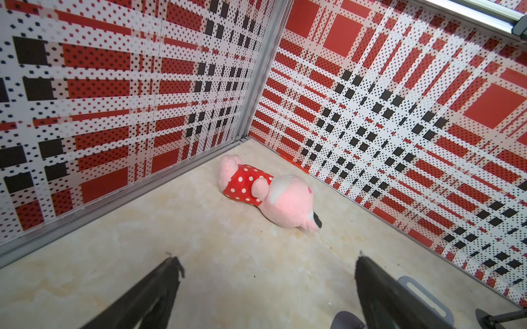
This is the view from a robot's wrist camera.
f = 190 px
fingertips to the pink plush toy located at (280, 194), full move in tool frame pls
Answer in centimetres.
right: 2.6 / down: 9.6 / forward: 19.2
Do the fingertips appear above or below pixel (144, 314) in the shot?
Above
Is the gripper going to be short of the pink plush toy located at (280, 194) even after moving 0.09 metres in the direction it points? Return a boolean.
True
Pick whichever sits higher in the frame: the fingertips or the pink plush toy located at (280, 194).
The pink plush toy located at (280, 194)
